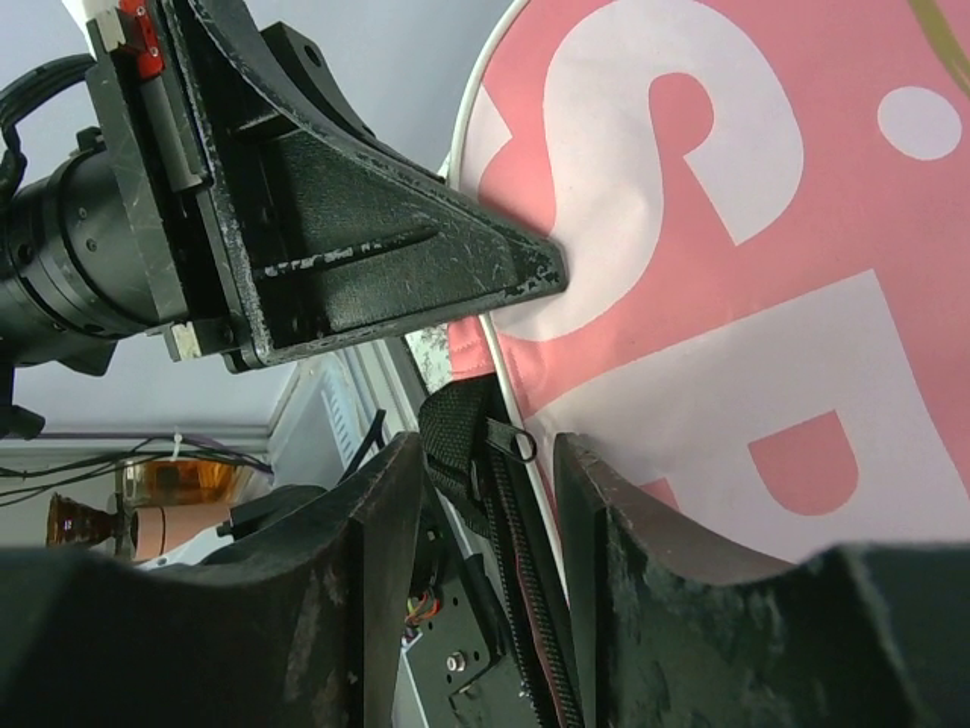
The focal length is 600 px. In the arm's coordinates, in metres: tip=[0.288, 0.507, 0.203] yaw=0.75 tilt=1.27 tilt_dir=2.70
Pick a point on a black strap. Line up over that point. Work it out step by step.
Black strap: at (455, 433)
Spot straight below the gripper: (516, 450)
Error right in the picture: about -0.021 m
Error up in the picture: about 0.006 m
Picture right, in the arm's axes = (cos(yaw), sin(yaw)) = (cos(0.75), sin(0.75)) = (0.732, 0.682)
Picture up, in the arm's axes = (-sin(yaw), cos(yaw)) = (-0.682, 0.732)
Move = error right * picture right + error up * picture up = -0.021 * (0.732, 0.682) + 0.006 * (-0.682, 0.732) = (-0.019, -0.010) m
New position = tip + move = (0.288, 0.507) + (-0.019, -0.010) = (0.269, 0.497) m
Length of the move = sqrt((-0.019)^2 + (-0.010)^2) = 0.021 m
Lined up before the move (within 0.02 m)? 0.021 >= 0.02, so no
